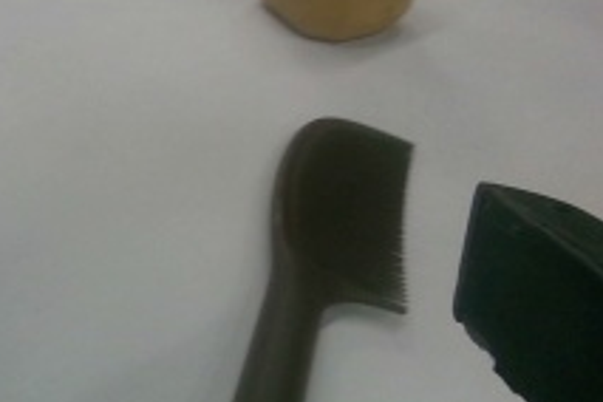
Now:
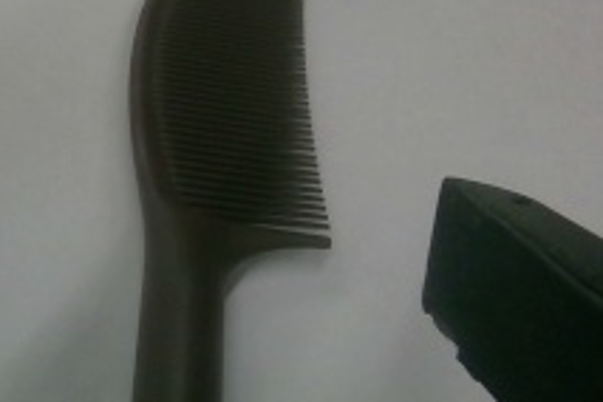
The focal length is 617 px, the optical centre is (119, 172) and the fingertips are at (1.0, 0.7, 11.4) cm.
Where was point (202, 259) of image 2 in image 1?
[308, 293]
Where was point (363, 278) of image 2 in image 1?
[429, 347]
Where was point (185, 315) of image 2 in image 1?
[289, 325]
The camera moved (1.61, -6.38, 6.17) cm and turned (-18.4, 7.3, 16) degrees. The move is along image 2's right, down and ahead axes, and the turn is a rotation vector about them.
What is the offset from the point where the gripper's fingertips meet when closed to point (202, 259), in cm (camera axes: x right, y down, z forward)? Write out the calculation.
Same point in image 1: (308, 293)
Lens distortion: small
Corrected for the turn = (308, 293) rotated by (18.4, -7.3, -16) degrees = (223, 50)
Disparity in y = 50 - 259 = -209 px
Pixels from centre = 50 - 172 = -122 px
Depth = (focal length * move down - pixels from centre * move ahead) / disparity = (617 * (-6.38) - (-122) * 6.17) / (-209) = (-3936.46 - (-752.74)) / (-209) = -3183.72 / (-209) = 15.2 cm
Right of the camera = (x - centre x) * depth / focal length = (202 - 119) * 15.2 / 617 = 2.0 cm
Down from the camera = (y - centre y) * depth / focal length = (259 - 172) * 15.2 / 617 = 2.1 cm
Offset = (right, down, depth) - fingertips = (2.0, 2.1, 15.2) - (1.0, 0.7, 11.4) = (1.0, 1.4, 3.8) cm
Between the fingers? no
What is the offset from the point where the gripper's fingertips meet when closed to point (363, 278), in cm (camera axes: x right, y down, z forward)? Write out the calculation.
Same point in image 1: (429, 347)
Lens distortion: small
Corrected for the turn = (429, 347) rotated by (18.4, -7.3, -16) degrees = (339, 68)
Disparity in y = 68 - 278 = -210 px
Pixels from centre = 68 - 172 = -104 px
Depth = (focal length * move down - pixels from centre * move ahead) / disparity = (617 * (-6.38) - (-104) * 6.17) / (-210) = (-3936.46 - (-641.68)) / (-210) = -3294.78 / (-210) = 15.7 cm
Right of the camera = (x - centre x) * depth / focal length = (363 - 119) * 15.7 / 617 = 6.2 cm
Down from the camera = (y - centre y) * depth / focal length = (278 - 172) * 15.7 / 617 = 2.7 cm
Offset = (right, down, depth) - fingertips = (6.2, 2.7, 15.7) - (1.0, 0.7, 11.4) = (5.2, 2.0, 4.3) cm
Between the fingers? no
